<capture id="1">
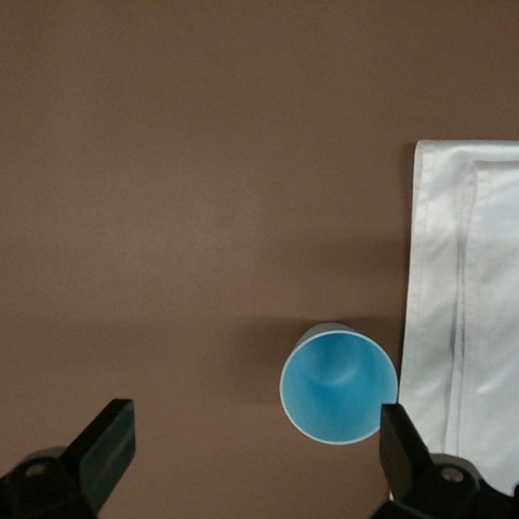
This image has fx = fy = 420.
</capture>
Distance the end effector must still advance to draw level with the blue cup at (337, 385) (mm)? 183 mm
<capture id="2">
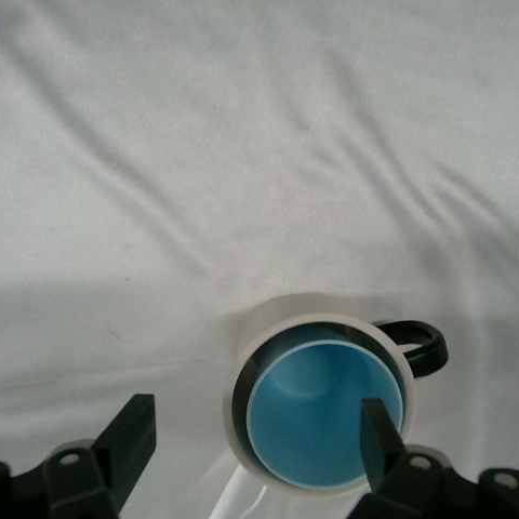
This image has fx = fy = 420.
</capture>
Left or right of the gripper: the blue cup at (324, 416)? Right
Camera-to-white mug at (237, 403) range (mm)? 200 mm
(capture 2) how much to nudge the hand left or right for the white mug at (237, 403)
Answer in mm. Left 12 mm
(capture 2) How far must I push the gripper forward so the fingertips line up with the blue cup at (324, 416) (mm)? 87 mm
